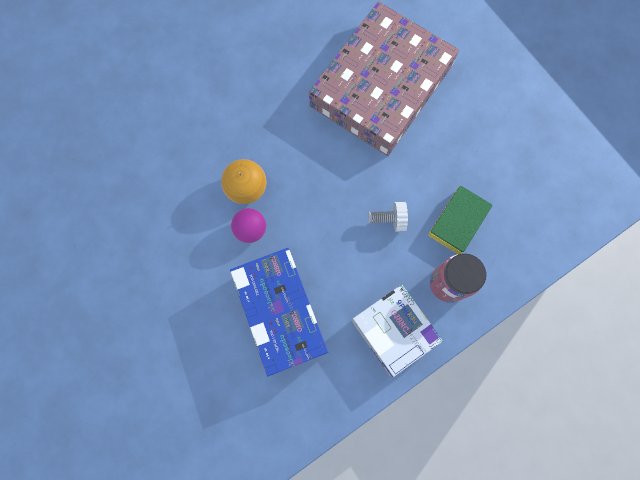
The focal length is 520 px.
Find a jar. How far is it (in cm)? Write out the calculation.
Position in the image: (458, 278)
Endpoints: (448, 259), (467, 296)
Span in the image = sqrt((467 - 448)**2 + (296 - 259)**2) = 42 px
Real span ~ 5.8 cm
Depth = focal length * real span / span in the image = 520 * 5.8 / 42 = 71.8 cm
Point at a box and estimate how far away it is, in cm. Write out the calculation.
Position in the image: (278, 312)
Endpoints: (258, 259), (297, 364)
Span in the image = sqrt((297 - 258)**2 + (364 - 259)**2) = 112 px
Real span ~ 16.7 cm
Depth = focal length * real span / span in the image = 520 * 16.7 / 112 = 77.5 cm
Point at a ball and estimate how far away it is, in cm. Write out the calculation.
Position in the image: (248, 225)
Endpoints: (231, 225), (265, 225)
Span in the image = 265 - 231 = 34 px
Real span ~ 5.3 cm
Depth = focal length * real span / span in the image = 520 * 5.3 / 34 = 81.1 cm
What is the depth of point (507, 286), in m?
0.839
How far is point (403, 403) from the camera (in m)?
1.403
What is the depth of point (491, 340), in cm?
143.9
